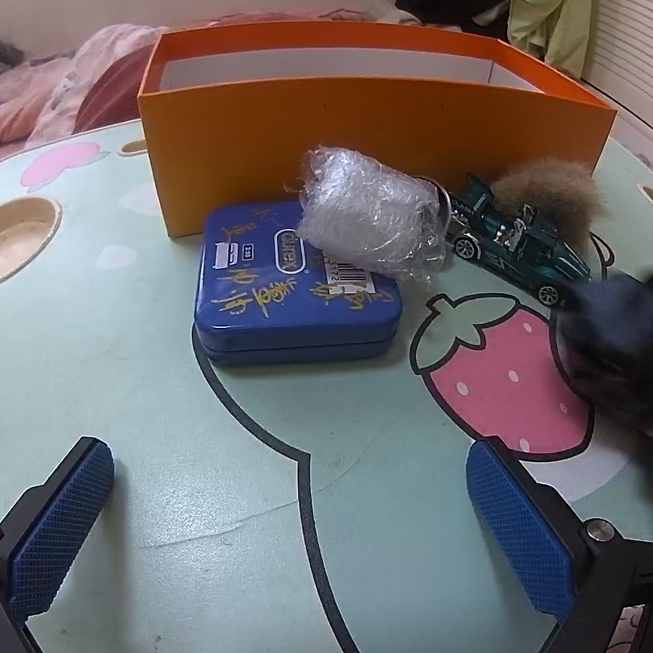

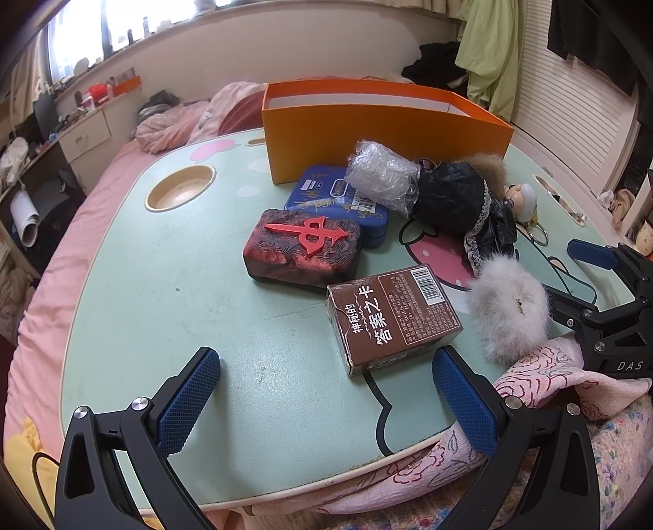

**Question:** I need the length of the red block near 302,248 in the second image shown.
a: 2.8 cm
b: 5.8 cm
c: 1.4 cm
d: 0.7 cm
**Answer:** b

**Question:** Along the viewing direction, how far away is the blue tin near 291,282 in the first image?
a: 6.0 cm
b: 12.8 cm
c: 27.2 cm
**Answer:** b

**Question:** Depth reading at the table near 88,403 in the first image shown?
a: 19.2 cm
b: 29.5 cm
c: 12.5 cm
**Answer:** c

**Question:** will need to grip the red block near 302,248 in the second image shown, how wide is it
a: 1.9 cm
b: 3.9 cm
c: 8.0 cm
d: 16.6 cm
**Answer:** b

